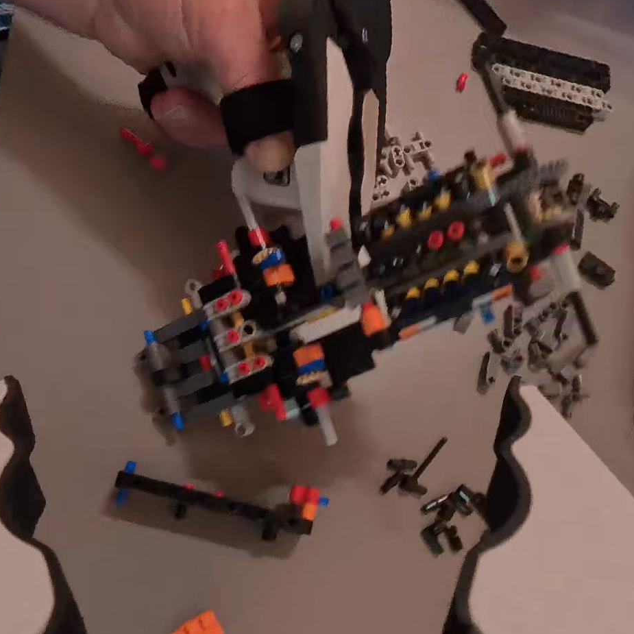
For the spot at (49,161) versus the spot at (218,404), closer to the camera is the spot at (218,404).
The z-distance from the camera to the spot at (32,123) is 34 cm.
The distance from the camera to the spot at (164,200) is 35 cm.
